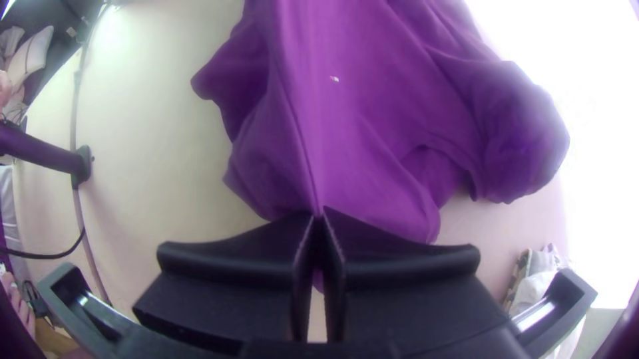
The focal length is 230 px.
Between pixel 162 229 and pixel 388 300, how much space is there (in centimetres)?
22.3

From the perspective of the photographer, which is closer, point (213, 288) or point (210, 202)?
point (213, 288)

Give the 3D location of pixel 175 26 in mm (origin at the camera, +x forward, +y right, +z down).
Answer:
(227, -195, -170)

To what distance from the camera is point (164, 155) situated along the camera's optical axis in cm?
19.1

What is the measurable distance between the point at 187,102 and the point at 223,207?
0.116m

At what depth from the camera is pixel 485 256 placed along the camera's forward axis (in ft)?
0.669

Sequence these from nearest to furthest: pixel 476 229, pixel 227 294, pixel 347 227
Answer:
pixel 227 294 < pixel 347 227 < pixel 476 229

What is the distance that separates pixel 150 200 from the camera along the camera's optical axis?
0.179m

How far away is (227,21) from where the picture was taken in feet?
0.771

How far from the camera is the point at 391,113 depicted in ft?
0.645

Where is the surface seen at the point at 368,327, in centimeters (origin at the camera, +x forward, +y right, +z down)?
(2.8, 0.8, 2.8)

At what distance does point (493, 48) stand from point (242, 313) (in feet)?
1.535

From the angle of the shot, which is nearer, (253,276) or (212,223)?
(253,276)

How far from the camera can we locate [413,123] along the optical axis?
197mm

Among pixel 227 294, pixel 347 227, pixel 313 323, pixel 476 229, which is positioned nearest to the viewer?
pixel 227 294

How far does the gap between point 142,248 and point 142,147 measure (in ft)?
0.352

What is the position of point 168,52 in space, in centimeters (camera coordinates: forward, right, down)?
(21.7, -18.8, -12.3)

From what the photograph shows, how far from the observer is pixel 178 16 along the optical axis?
231 mm

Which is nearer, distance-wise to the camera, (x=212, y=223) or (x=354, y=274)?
(x=354, y=274)

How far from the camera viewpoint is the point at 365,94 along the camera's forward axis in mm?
194

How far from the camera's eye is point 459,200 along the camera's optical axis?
0.708ft

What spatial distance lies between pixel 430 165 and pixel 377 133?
6.1 centimetres

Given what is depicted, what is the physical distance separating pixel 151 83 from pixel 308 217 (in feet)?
0.821
